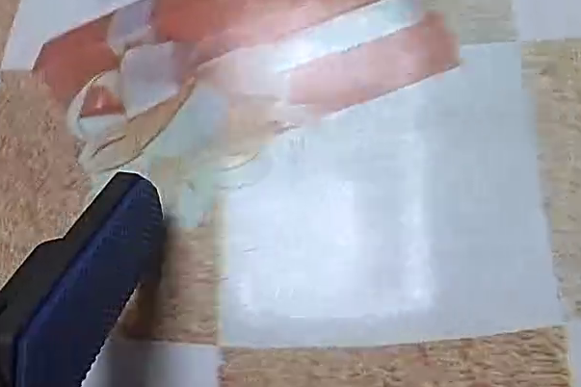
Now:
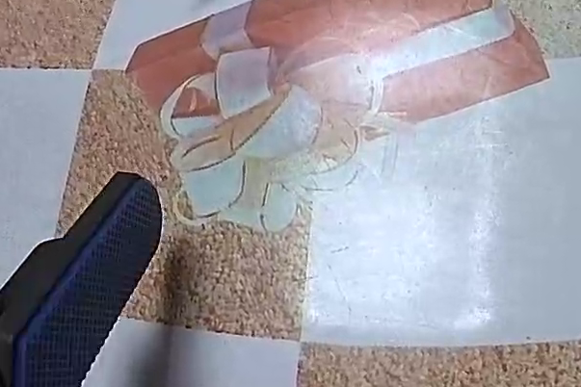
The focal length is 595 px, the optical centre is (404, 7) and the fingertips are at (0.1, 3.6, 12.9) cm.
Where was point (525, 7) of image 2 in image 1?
out of view
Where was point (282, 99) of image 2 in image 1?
[188, 94]
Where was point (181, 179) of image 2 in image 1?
[91, 180]
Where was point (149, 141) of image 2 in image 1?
[58, 143]
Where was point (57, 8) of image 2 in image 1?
out of view
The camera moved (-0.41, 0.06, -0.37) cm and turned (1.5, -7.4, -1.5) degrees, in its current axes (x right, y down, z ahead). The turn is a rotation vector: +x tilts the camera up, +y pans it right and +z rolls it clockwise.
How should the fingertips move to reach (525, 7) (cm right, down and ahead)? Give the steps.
Same point in image 1: out of view, so can't triangulate
Estimated depth ≈ 14.2 cm
Right of the camera = (x − centre x) × depth ÷ focal length = (525 − 404) × 14.2 ÷ 595 = 2.9 cm
Down from the camera = (y − centre y) × depth ÷ focal length = (7 − 7) × 14.2 ÷ 595 = 0.0 cm
From the fingertips = (right, down, depth) − fingertips = (2.9, 0.0, 14.2) − (0.1, 3.6, 12.9) = (2.8, -3.6, 1.3) cm
Between the fingers? no
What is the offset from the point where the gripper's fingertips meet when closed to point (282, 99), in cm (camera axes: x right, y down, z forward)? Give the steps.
Same point in image 1: (188, 94)
Lens distortion: too large to triangulate
Estimated depth ≈ 13.4 cm
Right of the camera = (x − centre x) × depth ÷ focal length = (282 − 404) × 13.4 ÷ 595 = -2.7 cm
Down from the camera = (y − centre y) × depth ÷ focal length = (99 − 7) × 13.4 ÷ 595 = 2.1 cm
From the fingertips = (right, down, depth) − fingertips = (-2.7, 2.1, 13.4) − (0.1, 3.6, 12.9) = (-2.8, -1.5, 0.5) cm
Between the fingers? maybe
